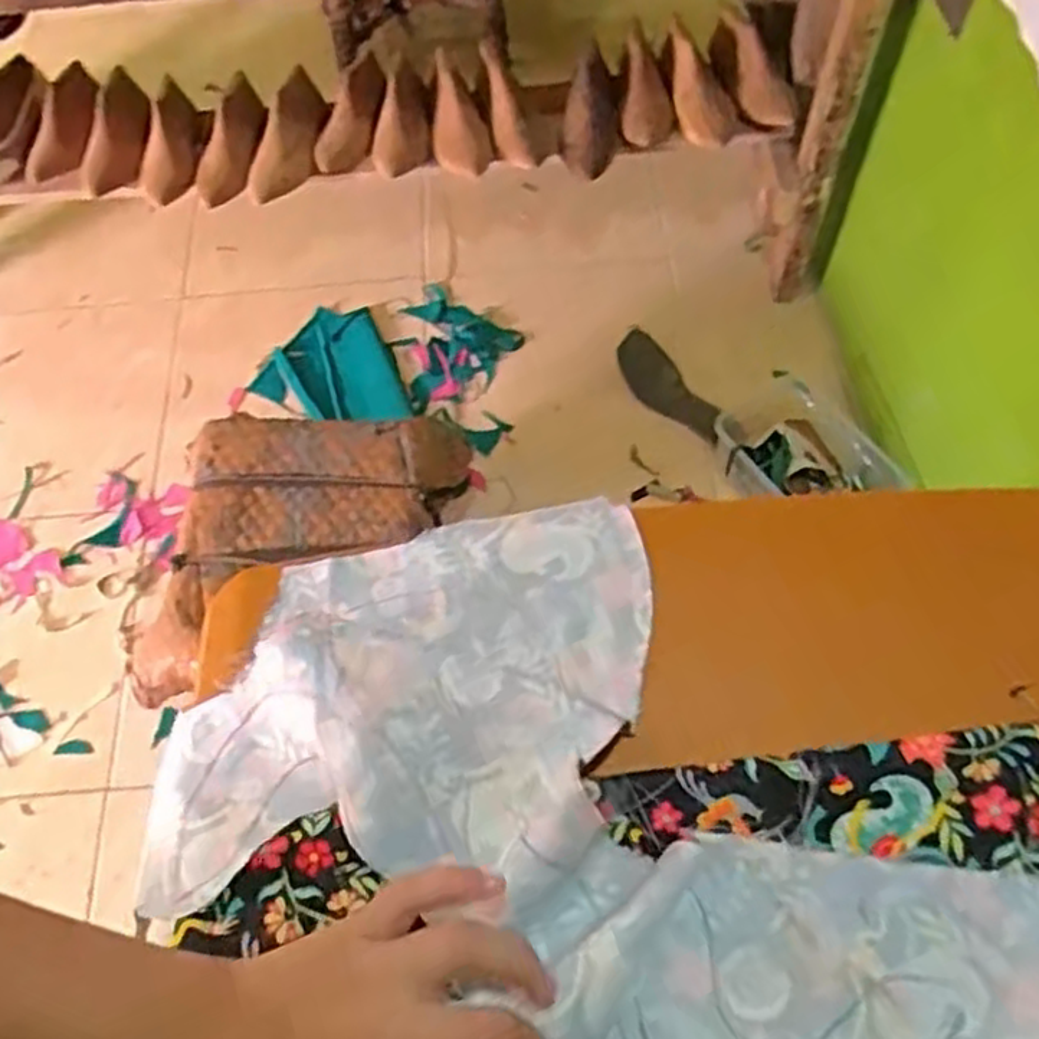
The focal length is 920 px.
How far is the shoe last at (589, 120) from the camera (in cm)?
126.4
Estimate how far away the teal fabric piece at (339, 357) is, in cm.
144.9
